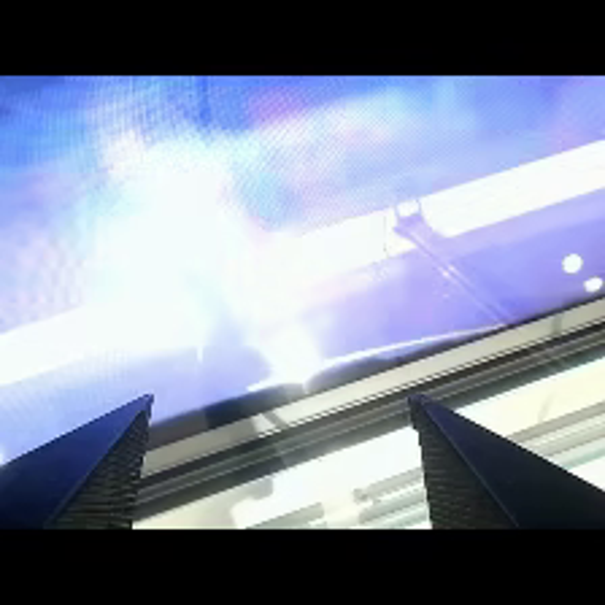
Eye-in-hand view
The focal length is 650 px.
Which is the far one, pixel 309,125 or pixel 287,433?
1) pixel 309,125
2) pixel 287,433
2
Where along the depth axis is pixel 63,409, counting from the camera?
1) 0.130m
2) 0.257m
2
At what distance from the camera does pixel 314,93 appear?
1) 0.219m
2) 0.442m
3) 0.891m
1
